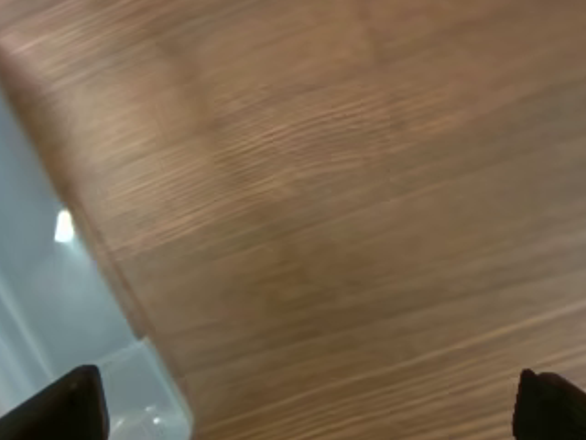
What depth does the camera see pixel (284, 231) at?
0.349 meters.
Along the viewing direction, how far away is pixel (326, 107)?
0.330 meters.
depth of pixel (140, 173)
0.355 meters.
